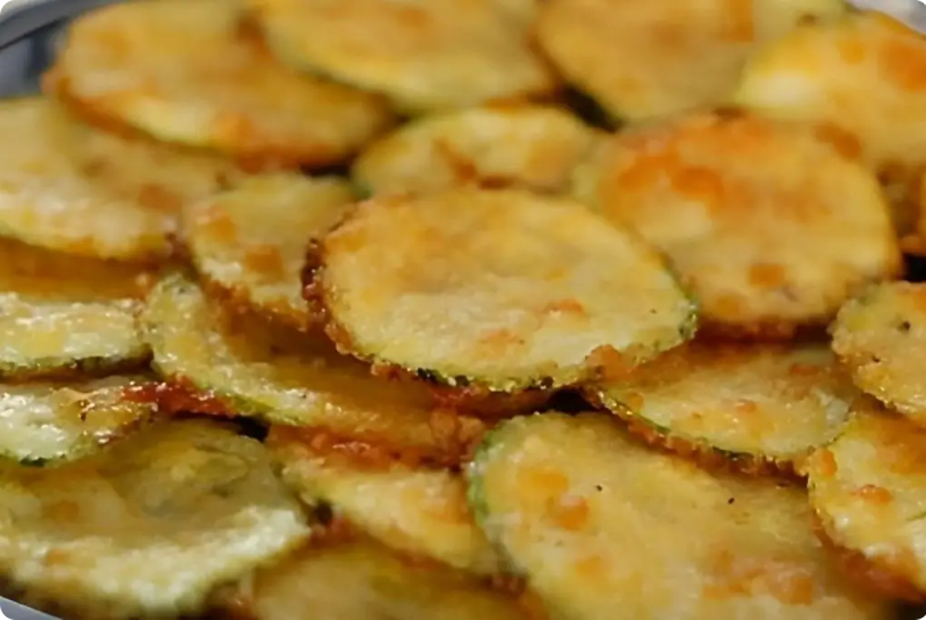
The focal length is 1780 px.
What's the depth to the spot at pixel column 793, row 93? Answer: About 25.7 centimetres from the camera.
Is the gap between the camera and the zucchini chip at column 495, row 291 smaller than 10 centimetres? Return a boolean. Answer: False
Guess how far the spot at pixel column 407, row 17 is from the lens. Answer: Its depth is about 27.4 centimetres.
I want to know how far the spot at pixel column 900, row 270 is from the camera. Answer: 24.1 centimetres, roughly.
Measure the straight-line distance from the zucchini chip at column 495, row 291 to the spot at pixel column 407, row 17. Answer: approx 6.6 centimetres
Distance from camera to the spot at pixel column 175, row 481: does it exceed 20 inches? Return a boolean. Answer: False
